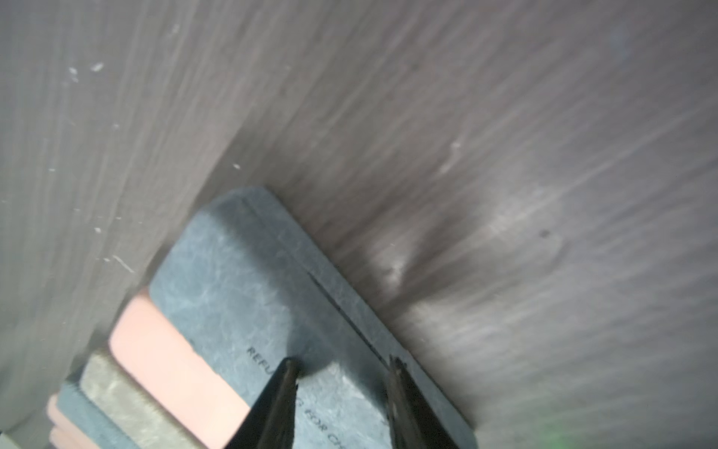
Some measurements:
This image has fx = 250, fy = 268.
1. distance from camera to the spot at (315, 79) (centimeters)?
Depth: 9 centimeters.
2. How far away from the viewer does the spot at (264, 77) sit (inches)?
Roughly 4 inches.
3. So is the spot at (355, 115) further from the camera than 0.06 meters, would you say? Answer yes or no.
Yes.
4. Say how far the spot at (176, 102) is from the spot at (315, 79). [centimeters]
About 7 centimeters.
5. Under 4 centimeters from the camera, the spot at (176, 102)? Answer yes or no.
No.
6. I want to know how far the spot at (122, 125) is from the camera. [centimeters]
The depth is 12 centimeters.
